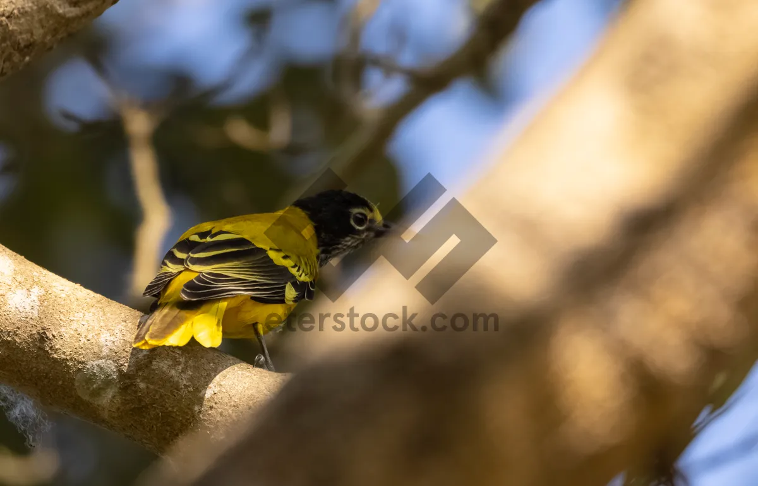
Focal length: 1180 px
<question>Can you see whether the yellow bird or the point at (745, 110) is farther from the camera? Reply in plain English.</question>
<answer>The yellow bird is deeper.</answer>
<question>I need to know: is the point at (708, 139) over 26 cm from the camera?</question>
<answer>yes</answer>
<question>Looking at this photo, what's the depth of the point at (455, 264)? Reply in plain English.</question>
<answer>It's about 33.7 cm away.</answer>
